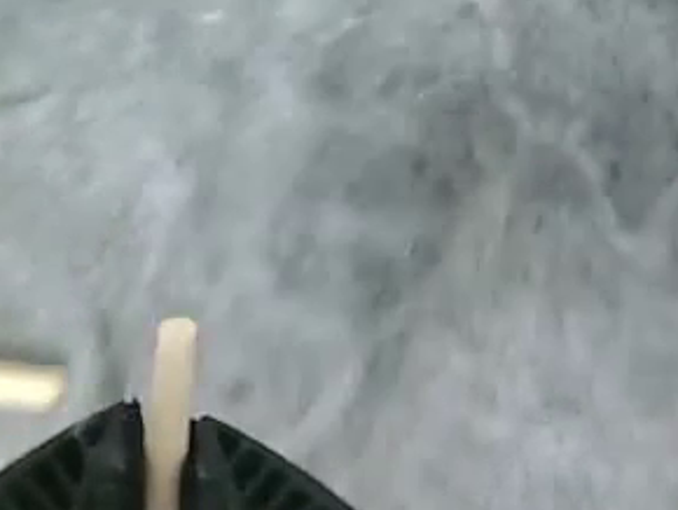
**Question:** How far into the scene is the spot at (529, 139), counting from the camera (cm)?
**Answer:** 18.7 centimeters

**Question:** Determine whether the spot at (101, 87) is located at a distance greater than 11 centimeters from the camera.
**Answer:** yes

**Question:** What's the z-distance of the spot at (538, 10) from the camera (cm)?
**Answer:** 18.1 centimeters

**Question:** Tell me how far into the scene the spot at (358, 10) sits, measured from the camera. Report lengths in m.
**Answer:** 0.179 meters

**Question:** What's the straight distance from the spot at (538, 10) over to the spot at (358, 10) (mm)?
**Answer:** 29 millimeters

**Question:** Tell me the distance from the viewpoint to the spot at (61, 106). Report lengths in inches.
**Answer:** 7.0 inches

